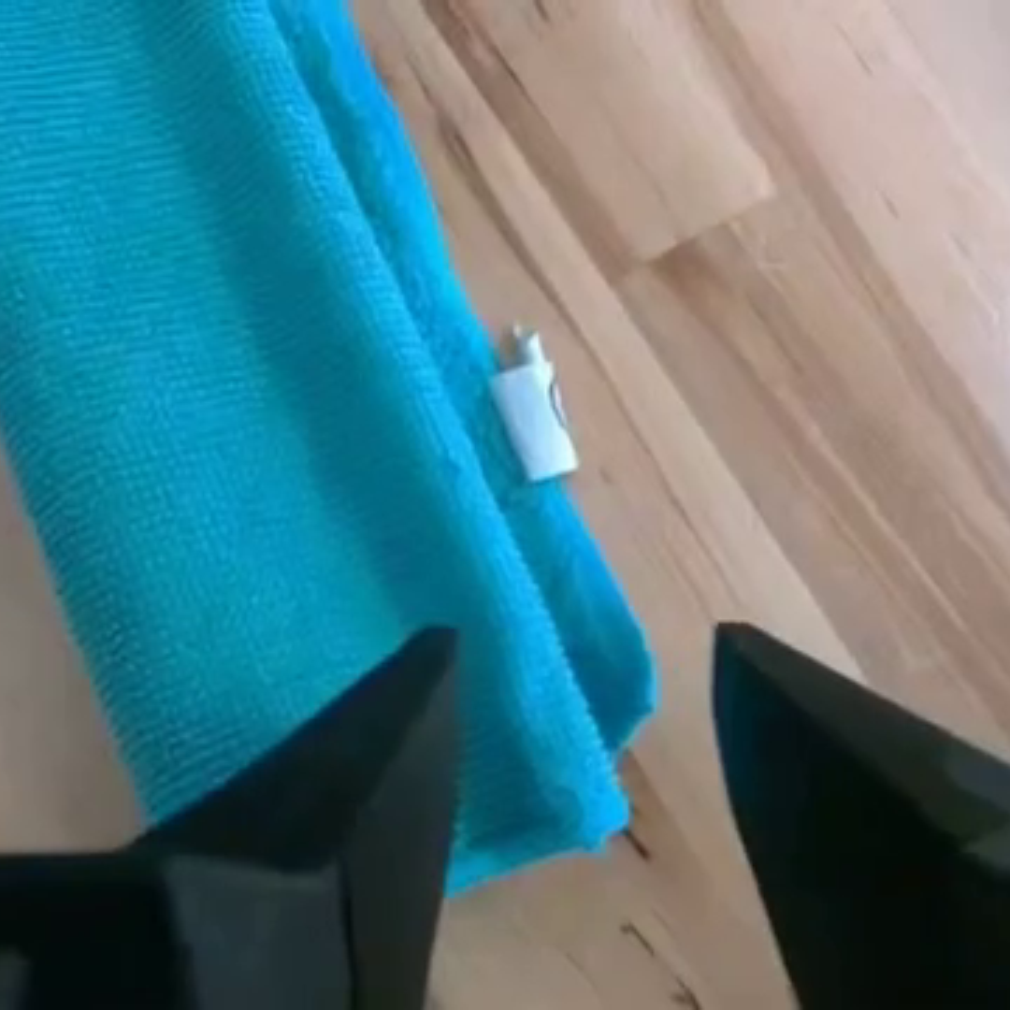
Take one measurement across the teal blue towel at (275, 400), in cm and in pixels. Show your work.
Real size ≈ 7.8 cm
Edge pixels: (25, 498), (475, 323)
Size in the image = √((475 − 25)² + (498 − 323)²) = 483 px
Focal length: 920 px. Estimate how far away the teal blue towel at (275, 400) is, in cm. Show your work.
Distance from the camera = focal length × real size ÷ size in the image = 920 × 7.8 ÷ 483 = 14.9 cm
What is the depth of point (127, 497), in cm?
12.7
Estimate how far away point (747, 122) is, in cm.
18.7
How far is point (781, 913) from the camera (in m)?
0.086
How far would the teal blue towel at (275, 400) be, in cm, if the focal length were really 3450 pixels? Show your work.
Distance from the camera = focal length × real size ÷ size in the image = 3450 × 7.8 ÷ 483 = 55.7 cm
